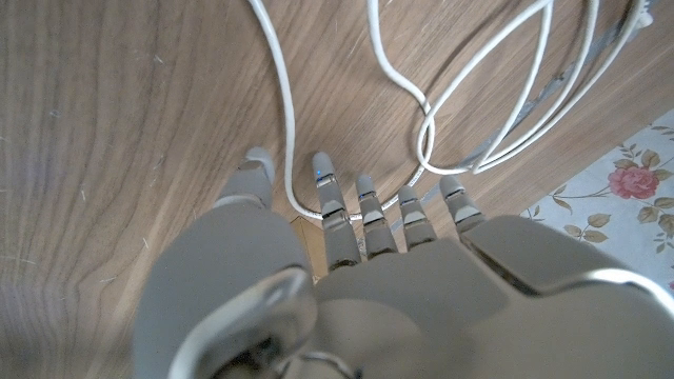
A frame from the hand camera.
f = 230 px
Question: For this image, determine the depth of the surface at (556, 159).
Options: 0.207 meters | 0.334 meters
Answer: 0.334 meters

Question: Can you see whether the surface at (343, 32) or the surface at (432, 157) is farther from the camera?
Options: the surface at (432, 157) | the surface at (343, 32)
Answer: the surface at (432, 157)

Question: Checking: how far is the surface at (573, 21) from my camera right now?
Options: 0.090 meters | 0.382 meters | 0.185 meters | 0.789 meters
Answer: 0.185 meters

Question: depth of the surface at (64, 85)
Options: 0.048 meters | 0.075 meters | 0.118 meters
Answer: 0.118 meters

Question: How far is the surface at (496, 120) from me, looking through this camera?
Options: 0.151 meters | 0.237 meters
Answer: 0.237 meters

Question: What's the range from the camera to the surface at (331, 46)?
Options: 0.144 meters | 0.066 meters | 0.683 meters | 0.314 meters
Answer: 0.144 meters

